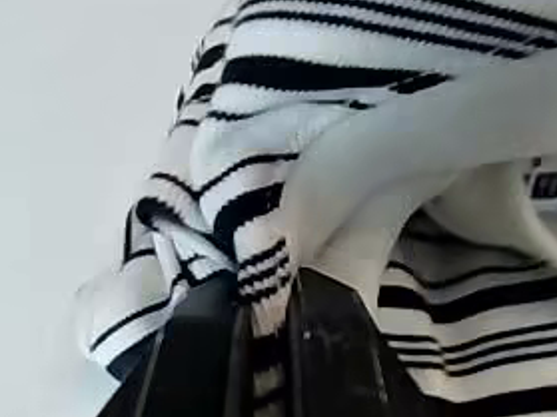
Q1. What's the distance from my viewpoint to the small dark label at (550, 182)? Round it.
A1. 4 inches

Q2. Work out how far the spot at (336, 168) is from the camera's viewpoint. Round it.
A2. 4 inches

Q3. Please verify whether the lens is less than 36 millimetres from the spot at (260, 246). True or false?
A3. false

